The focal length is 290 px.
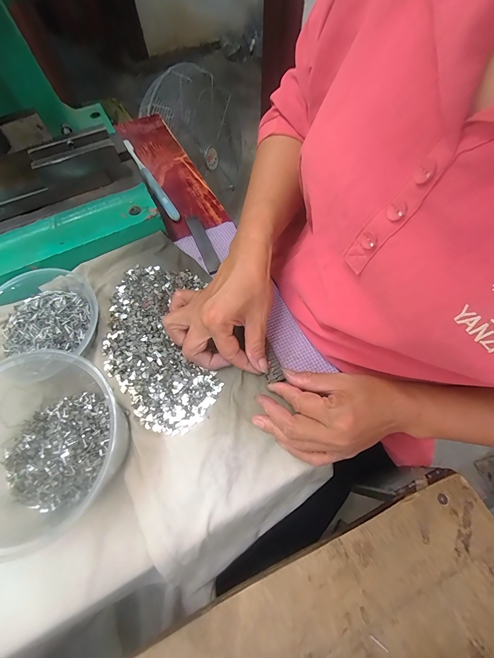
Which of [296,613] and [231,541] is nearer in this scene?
[296,613]

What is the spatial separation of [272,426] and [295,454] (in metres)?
0.03

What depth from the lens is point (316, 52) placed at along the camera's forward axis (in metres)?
0.24

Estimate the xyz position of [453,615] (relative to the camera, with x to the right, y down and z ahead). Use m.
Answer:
(0.146, 0.202, 0.204)

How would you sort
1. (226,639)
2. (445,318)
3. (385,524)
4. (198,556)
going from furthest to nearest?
(198,556), (385,524), (226,639), (445,318)

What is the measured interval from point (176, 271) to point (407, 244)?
25.8cm

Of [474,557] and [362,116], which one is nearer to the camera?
[362,116]

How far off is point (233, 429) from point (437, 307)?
0.654ft

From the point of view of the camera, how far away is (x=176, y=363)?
0.987 ft

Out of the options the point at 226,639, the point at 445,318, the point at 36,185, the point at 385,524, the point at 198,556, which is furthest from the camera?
the point at 36,185

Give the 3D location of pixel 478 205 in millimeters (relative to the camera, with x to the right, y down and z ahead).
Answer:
(114, -61, 142)

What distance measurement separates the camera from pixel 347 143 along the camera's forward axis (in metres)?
0.20

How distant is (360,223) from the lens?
0.20m

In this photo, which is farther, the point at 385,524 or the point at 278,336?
the point at 278,336

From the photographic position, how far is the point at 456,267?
15.5 cm

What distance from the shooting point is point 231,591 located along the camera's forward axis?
21.7 cm

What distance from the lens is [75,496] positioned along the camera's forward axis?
24.7cm

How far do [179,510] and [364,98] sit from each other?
341 mm

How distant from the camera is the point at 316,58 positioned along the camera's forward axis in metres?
0.24

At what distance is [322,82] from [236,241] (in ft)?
0.49

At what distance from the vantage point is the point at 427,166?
156 millimetres

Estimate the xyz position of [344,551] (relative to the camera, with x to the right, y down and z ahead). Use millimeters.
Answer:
(74, 170, 220)

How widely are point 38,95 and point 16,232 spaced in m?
0.21
